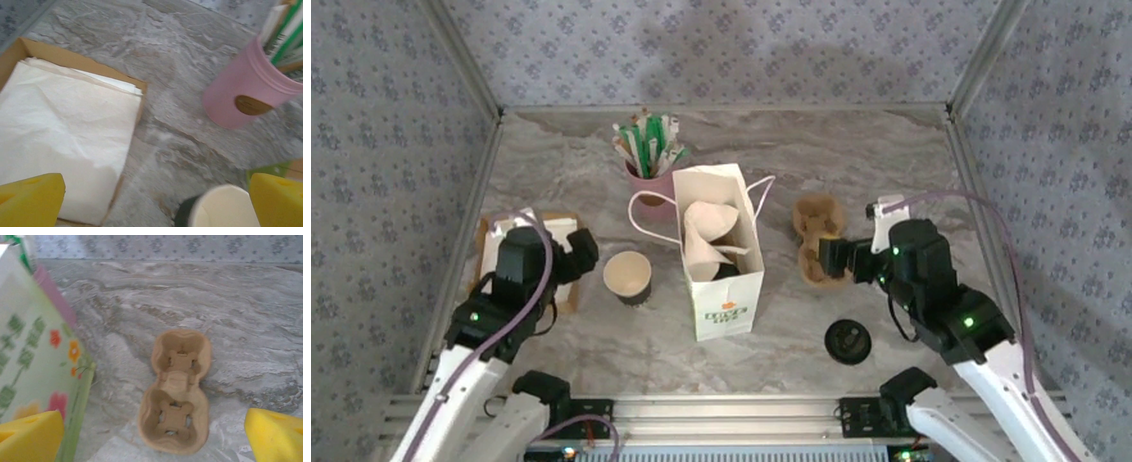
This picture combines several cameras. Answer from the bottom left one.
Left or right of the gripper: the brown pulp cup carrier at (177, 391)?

right

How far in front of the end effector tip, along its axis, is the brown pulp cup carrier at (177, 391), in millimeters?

174 millimeters

